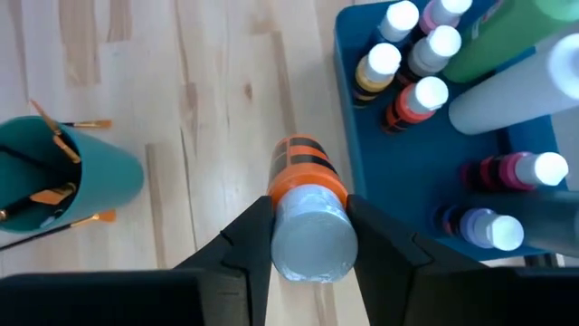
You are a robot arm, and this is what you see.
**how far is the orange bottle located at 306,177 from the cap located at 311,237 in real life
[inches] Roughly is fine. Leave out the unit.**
1

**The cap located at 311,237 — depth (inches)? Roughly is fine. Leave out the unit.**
3

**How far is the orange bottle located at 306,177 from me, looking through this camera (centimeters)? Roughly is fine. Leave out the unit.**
11

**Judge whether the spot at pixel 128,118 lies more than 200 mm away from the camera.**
Yes.

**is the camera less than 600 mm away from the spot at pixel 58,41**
Yes.

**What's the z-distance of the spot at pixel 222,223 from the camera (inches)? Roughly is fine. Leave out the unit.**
13

